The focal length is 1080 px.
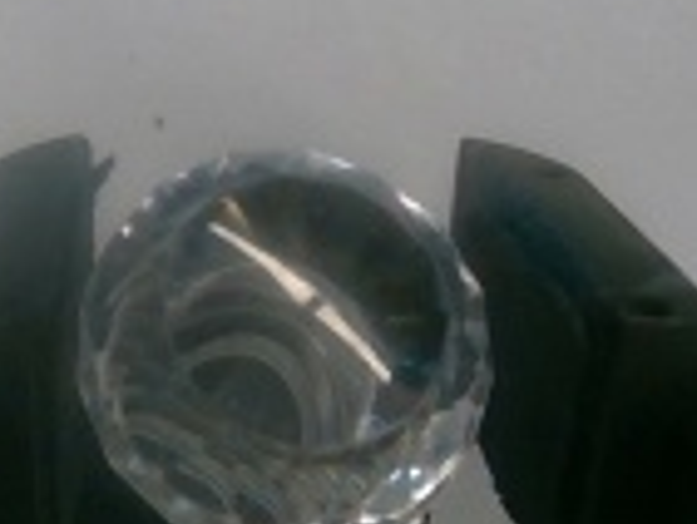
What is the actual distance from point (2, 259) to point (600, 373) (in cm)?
4.5

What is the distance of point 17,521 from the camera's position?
0.08 metres

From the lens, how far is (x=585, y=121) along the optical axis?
18.8 cm

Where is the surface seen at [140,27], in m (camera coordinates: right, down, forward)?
(-0.035, -0.039, 0.174)

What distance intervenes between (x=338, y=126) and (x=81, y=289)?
0.09m

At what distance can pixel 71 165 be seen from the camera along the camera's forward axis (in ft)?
0.32

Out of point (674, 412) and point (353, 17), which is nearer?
point (674, 412)

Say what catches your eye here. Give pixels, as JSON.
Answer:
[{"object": "faceted clear knob", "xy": [284, 343]}]

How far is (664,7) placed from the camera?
0.660ft

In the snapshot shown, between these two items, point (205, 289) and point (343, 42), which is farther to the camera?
point (343, 42)

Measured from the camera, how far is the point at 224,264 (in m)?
0.09

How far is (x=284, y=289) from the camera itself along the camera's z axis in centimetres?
9.2

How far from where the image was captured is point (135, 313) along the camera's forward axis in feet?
0.29

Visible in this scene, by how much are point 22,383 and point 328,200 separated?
32 millimetres

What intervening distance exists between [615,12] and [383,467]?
0.439 feet

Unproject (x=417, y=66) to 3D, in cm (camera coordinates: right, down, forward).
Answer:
(1.1, -3.3, 18.4)

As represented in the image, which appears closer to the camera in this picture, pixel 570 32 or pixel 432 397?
pixel 432 397

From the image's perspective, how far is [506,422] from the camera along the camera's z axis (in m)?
0.09
